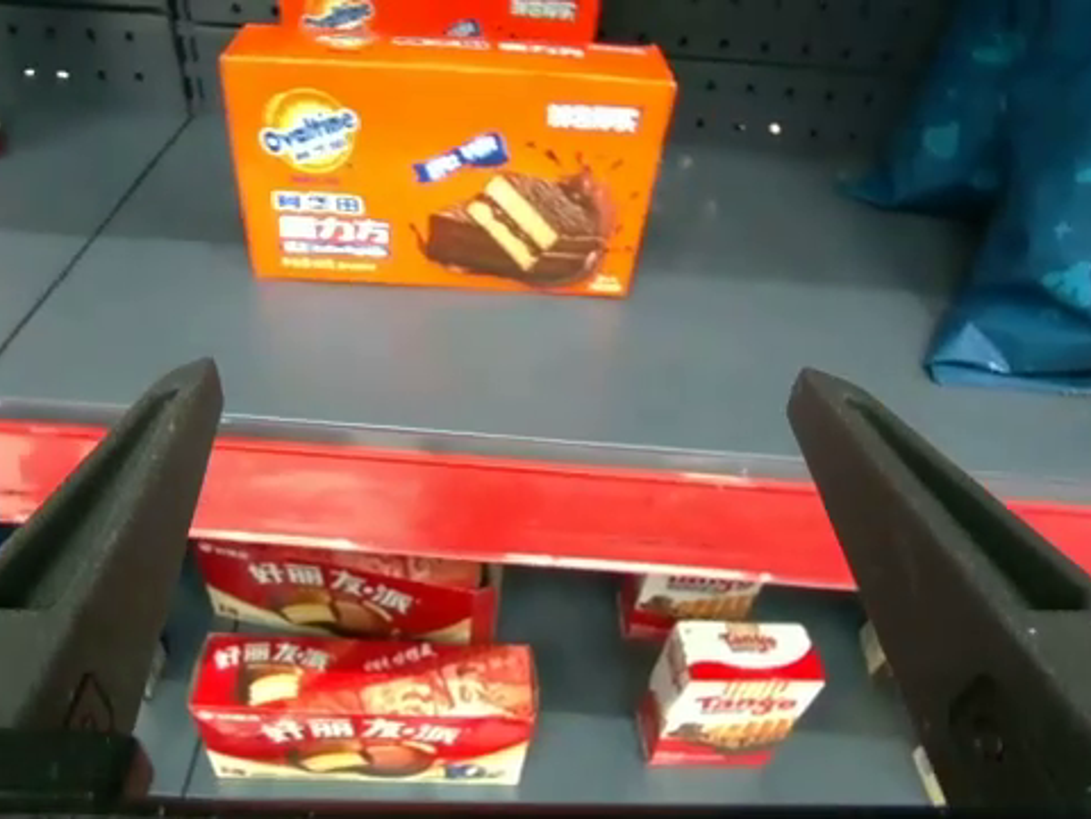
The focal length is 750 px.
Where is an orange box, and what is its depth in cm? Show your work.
Position in the image: (448, 158)
Edges: (232, 150), (654, 172)
Size in the image = √((654 - 232)² + (172 - 150)²) = 423 px
Real size ≈ 17.8 cm
Depth = focal length · real size / size in the image = 750 · 17.8 / 423 = 31.6 cm
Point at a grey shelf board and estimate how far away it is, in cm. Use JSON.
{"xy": [796, 280], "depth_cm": 38.1}
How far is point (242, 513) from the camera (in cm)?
28.8
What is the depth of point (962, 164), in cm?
40.7
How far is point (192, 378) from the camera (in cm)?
11.0
